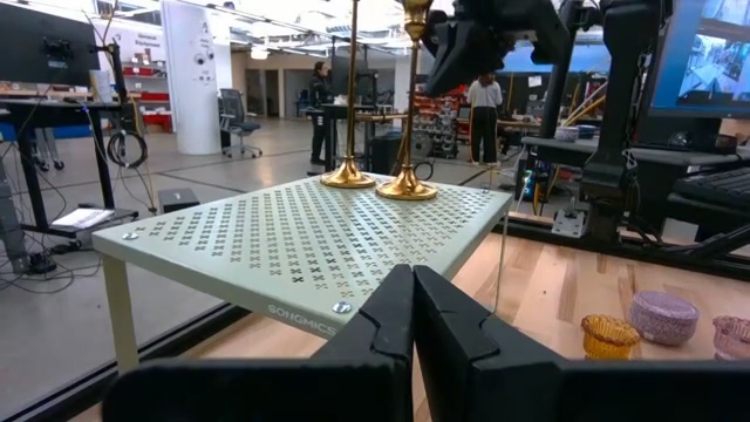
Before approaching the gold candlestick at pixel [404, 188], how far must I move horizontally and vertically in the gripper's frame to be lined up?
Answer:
Right: 0.023 meters, down: 0.081 meters.
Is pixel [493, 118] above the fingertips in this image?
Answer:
Yes.
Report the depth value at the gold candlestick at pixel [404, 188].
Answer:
0.495 meters.
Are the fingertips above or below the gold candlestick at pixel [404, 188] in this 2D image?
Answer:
Below.
